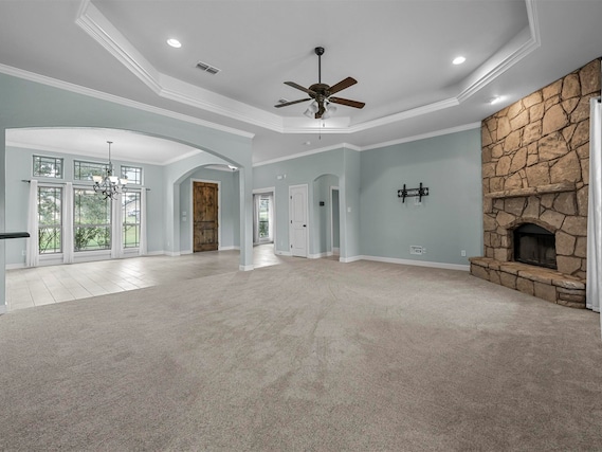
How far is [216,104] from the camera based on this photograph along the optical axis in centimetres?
485

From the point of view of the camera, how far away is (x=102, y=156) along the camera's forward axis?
817 centimetres

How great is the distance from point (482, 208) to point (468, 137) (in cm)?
146

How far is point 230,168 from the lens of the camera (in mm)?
9770

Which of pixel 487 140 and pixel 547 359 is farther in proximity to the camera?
pixel 487 140

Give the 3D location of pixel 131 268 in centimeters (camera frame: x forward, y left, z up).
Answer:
(672, 387, -97)

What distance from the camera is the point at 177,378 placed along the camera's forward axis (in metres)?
2.01

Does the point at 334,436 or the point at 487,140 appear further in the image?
the point at 487,140

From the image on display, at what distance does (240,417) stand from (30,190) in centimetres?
845

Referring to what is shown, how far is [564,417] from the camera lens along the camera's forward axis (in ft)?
4.86

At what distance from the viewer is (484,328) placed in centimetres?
268

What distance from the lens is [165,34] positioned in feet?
10.9

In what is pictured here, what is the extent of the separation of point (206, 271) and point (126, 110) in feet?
10.6

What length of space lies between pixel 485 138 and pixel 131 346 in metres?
6.23

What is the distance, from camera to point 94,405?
1751 millimetres

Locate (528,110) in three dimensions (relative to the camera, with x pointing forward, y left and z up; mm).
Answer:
(4178, -3487, 1763)

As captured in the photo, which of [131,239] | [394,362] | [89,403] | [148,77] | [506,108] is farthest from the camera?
[131,239]

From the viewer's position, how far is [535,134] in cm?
406

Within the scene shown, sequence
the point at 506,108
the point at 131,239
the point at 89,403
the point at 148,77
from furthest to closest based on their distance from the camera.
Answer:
the point at 131,239, the point at 506,108, the point at 148,77, the point at 89,403

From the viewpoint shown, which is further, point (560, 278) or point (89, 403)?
point (560, 278)

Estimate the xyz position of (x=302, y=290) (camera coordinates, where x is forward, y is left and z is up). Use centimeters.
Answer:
(433, -3, -98)

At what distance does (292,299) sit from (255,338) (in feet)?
4.24

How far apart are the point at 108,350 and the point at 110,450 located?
1309mm
